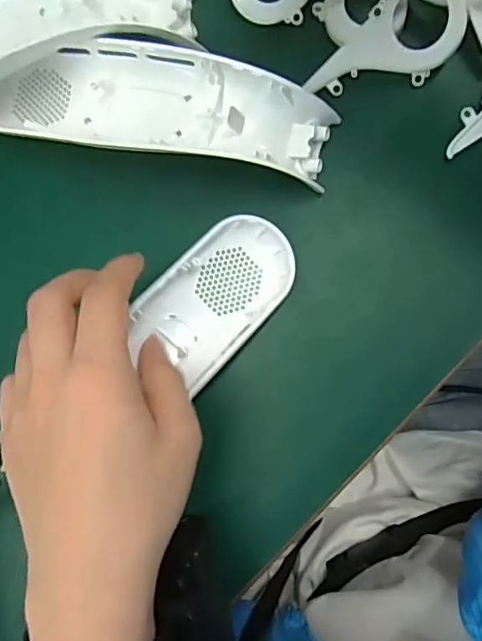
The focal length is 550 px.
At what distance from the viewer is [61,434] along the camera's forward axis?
8.34 inches

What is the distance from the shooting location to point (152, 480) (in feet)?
0.711

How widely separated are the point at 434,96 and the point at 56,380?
0.805 ft

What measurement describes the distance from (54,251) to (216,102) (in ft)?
0.442

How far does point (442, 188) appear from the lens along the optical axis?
306 millimetres

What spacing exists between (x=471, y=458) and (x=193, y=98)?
12.41 inches

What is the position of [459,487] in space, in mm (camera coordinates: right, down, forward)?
(159, 121, 384)

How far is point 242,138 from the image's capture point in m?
0.289

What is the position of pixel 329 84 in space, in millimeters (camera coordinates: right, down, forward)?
(49, -131, 310)

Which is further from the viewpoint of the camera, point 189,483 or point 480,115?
point 480,115

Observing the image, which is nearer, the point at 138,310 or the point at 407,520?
the point at 138,310

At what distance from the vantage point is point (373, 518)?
0.376 metres

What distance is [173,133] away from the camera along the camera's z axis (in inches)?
11.28

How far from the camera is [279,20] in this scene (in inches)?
12.19

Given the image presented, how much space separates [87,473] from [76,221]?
18.0 centimetres

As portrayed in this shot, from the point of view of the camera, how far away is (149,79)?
29.2cm

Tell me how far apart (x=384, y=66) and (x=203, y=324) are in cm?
17.3

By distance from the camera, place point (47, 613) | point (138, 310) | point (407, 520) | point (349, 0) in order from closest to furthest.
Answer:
point (47, 613) → point (138, 310) → point (349, 0) → point (407, 520)

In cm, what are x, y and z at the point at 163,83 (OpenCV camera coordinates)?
(-4.0, -12.1, 29.0)

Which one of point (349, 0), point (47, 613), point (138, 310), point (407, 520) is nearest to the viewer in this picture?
point (47, 613)

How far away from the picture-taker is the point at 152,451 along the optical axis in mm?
219

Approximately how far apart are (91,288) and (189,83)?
0.123m

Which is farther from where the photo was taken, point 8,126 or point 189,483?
point 8,126
